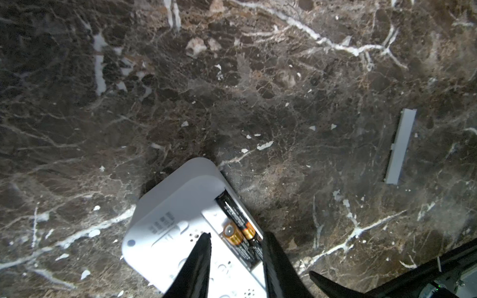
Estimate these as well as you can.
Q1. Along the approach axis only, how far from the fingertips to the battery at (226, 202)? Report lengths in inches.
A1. 0.9

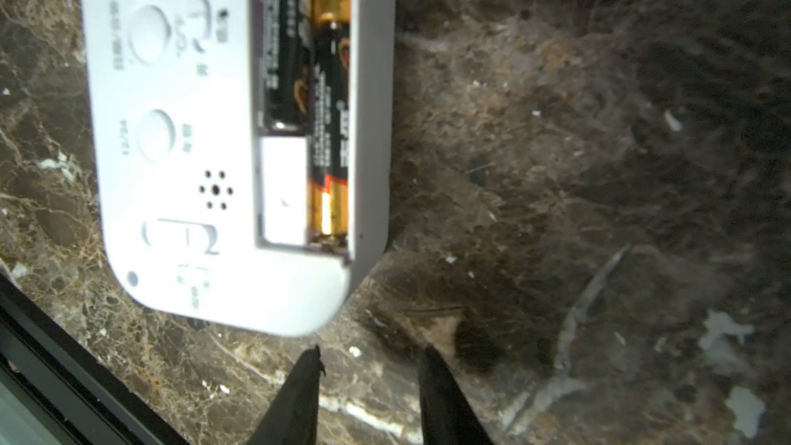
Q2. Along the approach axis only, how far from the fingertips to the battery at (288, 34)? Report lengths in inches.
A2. 0.3

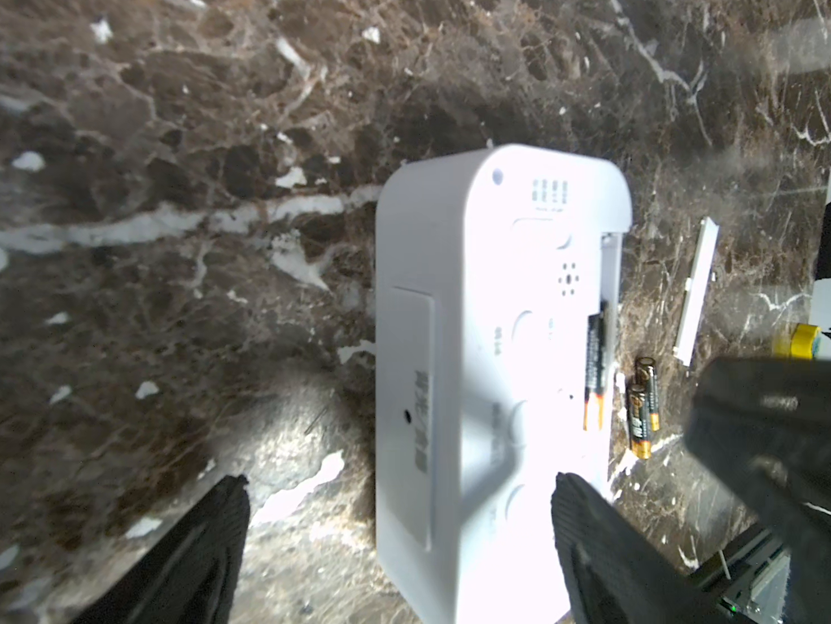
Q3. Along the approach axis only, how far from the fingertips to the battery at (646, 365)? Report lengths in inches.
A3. 4.6

